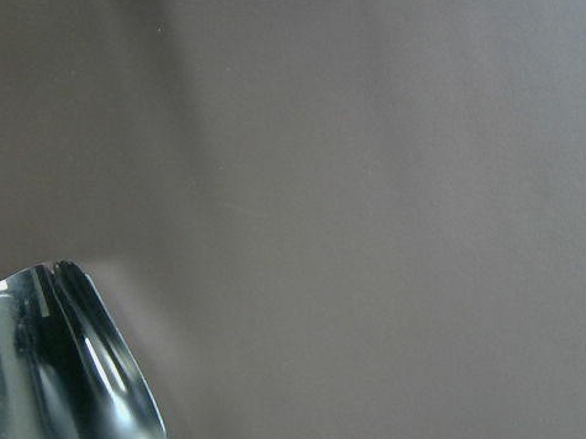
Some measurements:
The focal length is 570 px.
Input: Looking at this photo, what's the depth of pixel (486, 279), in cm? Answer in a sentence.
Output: Looking through the camera, pixel (486, 279) is about 31.1 centimetres away.
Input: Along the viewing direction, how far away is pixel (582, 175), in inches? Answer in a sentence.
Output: The distance between the lens and pixel (582, 175) is 12.0 inches.
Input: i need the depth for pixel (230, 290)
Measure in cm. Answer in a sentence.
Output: Looking through the camera, pixel (230, 290) is about 31.5 centimetres away.
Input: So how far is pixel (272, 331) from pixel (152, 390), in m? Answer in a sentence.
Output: As the crow flies, pixel (272, 331) to pixel (152, 390) is 0.073 metres.
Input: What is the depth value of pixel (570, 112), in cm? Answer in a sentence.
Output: In camera coordinates, pixel (570, 112) has a depth of 30.3 centimetres.
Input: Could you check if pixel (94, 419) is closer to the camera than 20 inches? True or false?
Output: true
